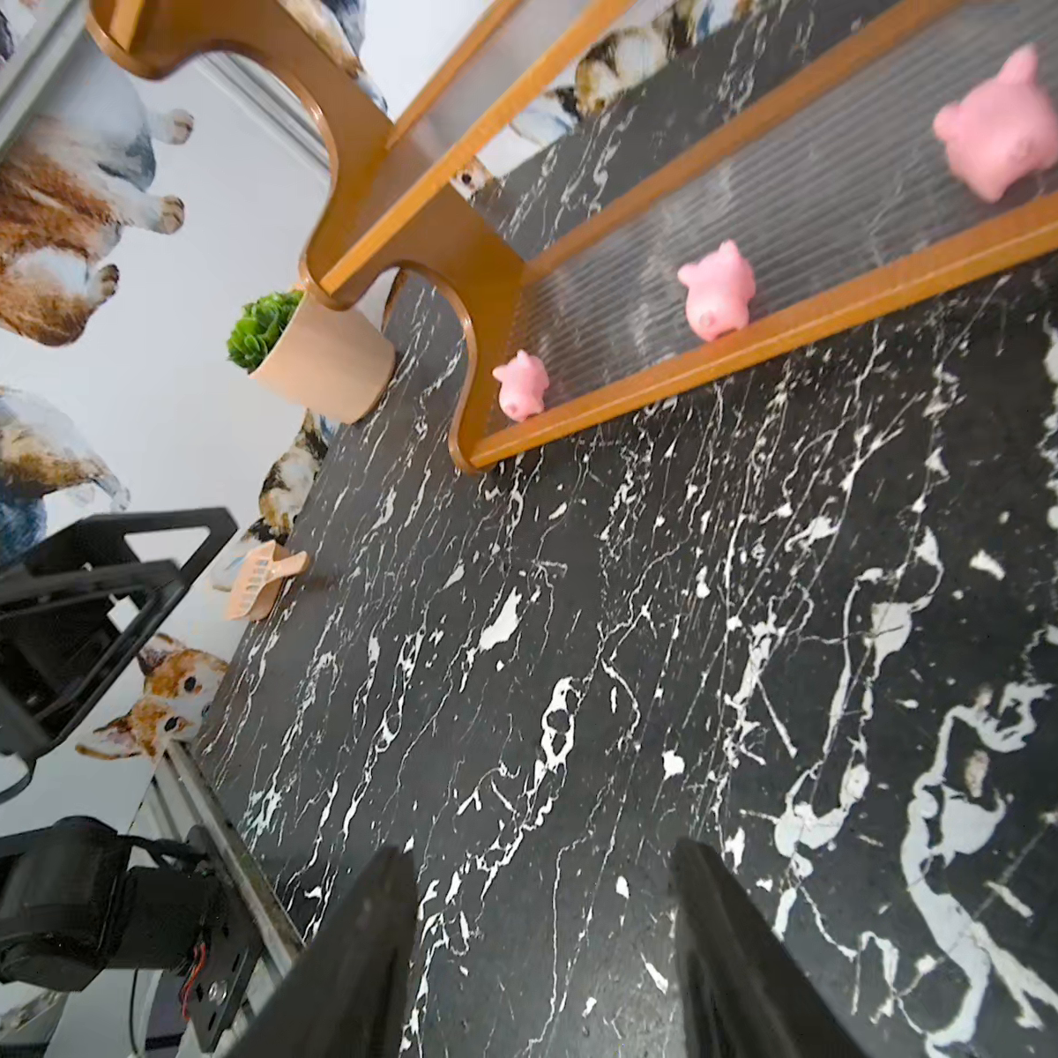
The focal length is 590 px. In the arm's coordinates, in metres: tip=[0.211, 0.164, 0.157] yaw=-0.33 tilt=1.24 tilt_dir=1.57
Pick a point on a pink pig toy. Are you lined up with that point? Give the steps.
Pink pig toy: pixel (1001, 130)
Where the gripper would land if lowered straight down: (878, 941)
Error right in the image ≈ 0.130 m
Error up in the image ≈ 0.219 m
Image right, in the arm's axes = (cos(yaw), sin(yaw)) = (cos(-0.33), sin(-0.33)) = (0.946, -0.324)
Image up, in the arm's axes = (-sin(yaw), cos(yaw)) = (0.324, 0.946)
Move = error right × image right + error up × image up = 0.130 × (0.946, -0.324) + 0.219 × (0.324, 0.946) = (0.194, 0.165) m
Goal = tip + move = (0.211, 0.164) + (0.194, 0.165) = (0.405, 0.329) m
Length of the move = √(0.194² + 0.165²) = 0.255 m
Lined up (within 0.02 m)? 0.255 ≥ 0.02, so no
